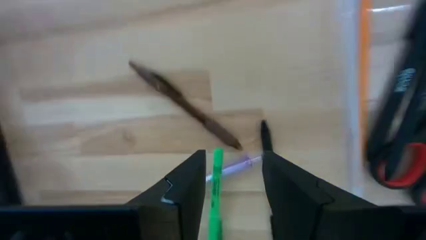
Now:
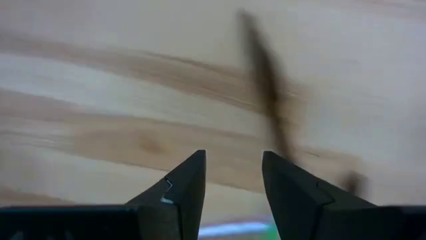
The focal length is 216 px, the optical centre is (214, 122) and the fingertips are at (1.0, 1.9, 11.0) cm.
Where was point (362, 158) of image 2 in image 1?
[262, 108]
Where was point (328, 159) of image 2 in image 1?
[240, 115]
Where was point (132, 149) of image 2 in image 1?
[116, 144]
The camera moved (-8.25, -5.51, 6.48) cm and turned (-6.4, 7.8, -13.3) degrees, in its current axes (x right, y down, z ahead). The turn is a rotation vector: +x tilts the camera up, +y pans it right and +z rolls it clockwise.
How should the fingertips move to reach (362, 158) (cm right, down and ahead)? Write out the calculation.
Match in image 1: (262, 108)
Lens distortion: small
Without the rotation = (262, 108) rotated by (6.4, -7.8, 13.3) degrees = (237, 92)
Disparity in x = 237 − 362 = -125 px
Pixels from centre = 237 − 214 = 23 px
Depth = (focal length × move right − pixels from centre × move ahead) / disparity = (216 × (-8.25) − 23 × 6.48) / (-125) = (-1782 − 149.04) / (-125) = -1931.04 / (-125) = 15.4 cm
Right of the camera = (x − centre x) × depth / focal length = (362 − 214) × 15.4 / 216 = 10.6 cm
Down from the camera = (y − centre y) × depth / focal length = (158 − 122) × 15.4 / 216 = 2.6 cm
From the fingertips = (right, down, depth) − fingertips = (10.6, 2.6, 15.4) − (1.0, 1.9, 11.0) = (9.6, 0.7, 4.4) cm
Between the fingers? no
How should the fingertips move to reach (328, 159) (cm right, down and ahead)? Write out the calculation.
Match in image 1: (240, 115)
Lens distortion: small
Without the rotation = (240, 115) rotated by (6.4, -7.8, 13.3) degrees = (215, 94)
Disparity in x = 215 − 328 = -113 px
Pixels from centre = 215 − 214 = 1 px
Depth = (focal length × move right − pixels from centre × move ahead) / disparity = (216 × (-8.25) − 1 × 6.48) / (-113) = (-1782 − 6.48) / (-113) = -1788.48 / (-113) = 15.8 cm
Right of the camera = (x − centre x) × depth / focal length = (328 − 214) × 15.8 / 216 = 8.3 cm
Down from the camera = (y − centre y) × depth / focal length = (159 − 122) × 15.8 / 216 = 2.7 cm
From the fingertips = (right, down, depth) − fingertips = (8.3, 2.7, 15.8) − (1.0, 1.9, 11.0) = (7.3, 0.8, 4.8) cm
Between the fingers? no
